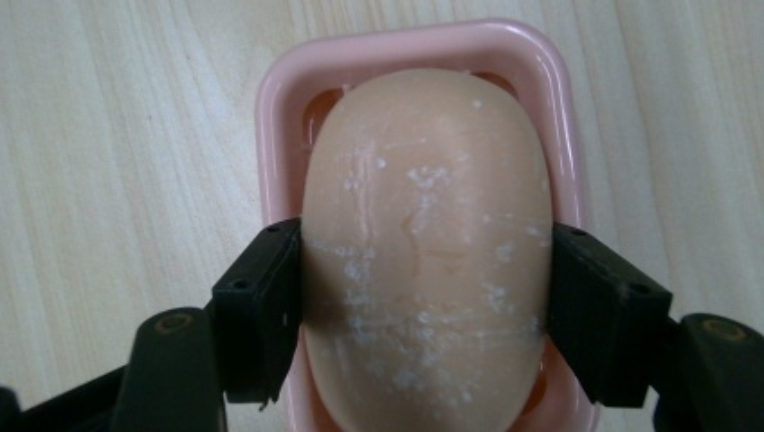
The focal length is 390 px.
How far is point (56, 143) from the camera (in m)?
0.14
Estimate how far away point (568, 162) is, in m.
0.10
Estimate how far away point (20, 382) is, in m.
0.14
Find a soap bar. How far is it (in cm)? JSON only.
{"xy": [427, 202], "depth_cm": 6.8}
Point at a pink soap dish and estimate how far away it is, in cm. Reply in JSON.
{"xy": [494, 49], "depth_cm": 10.0}
